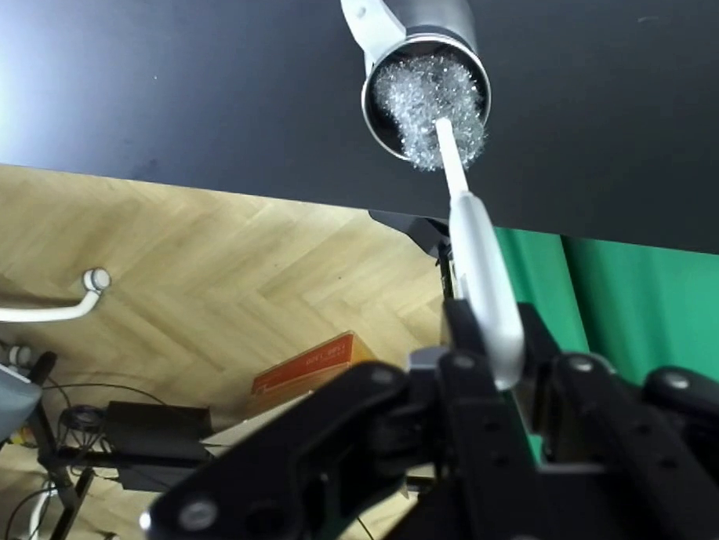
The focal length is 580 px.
Input: What's nearer the camera in this picture, pixel [215, 506] or pixel [50, 118]?
1: pixel [50, 118]
2: pixel [215, 506]
Output: 2: pixel [215, 506]
Input: Which is closest to the camera between pixel [524, 467] and pixel [669, 188]?
1: pixel [524, 467]
2: pixel [669, 188]
Output: 1: pixel [524, 467]
Input: Measured from the camera, is pixel [550, 159] farther than pixel [511, 392]?
1: No
2: Yes
Output: 2: Yes
Input: Can you tell how far pixel [415, 189] is from the camera?
1: 10.6 inches
2: 42.4 inches
3: 16.8 inches
4: 26.7 inches
Output: 4: 26.7 inches
Input: how far away is pixel [50, 118] from pixel [669, 188]
1: 19.7 inches
2: 27.8 inches
3: 14.0 inches
Output: 2: 27.8 inches
Input: Please determine how far apart pixel [550, 159] and pixel [511, 392] are.
1: 46.2 inches
2: 10.2 inches
3: 4.8 inches
4: 21.7 inches
Output: 4: 21.7 inches
